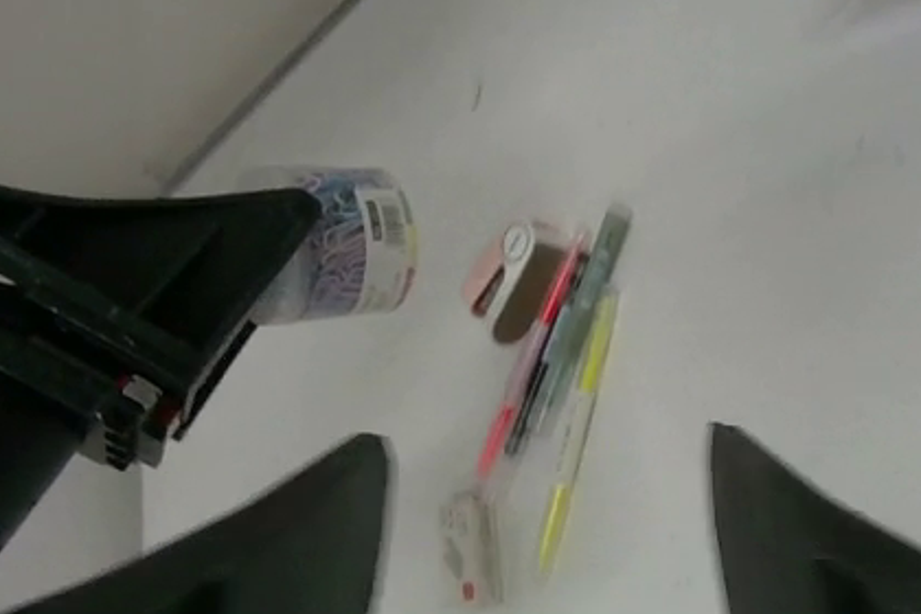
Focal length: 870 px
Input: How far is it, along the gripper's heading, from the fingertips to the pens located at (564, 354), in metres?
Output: About 0.188 metres along the axis.
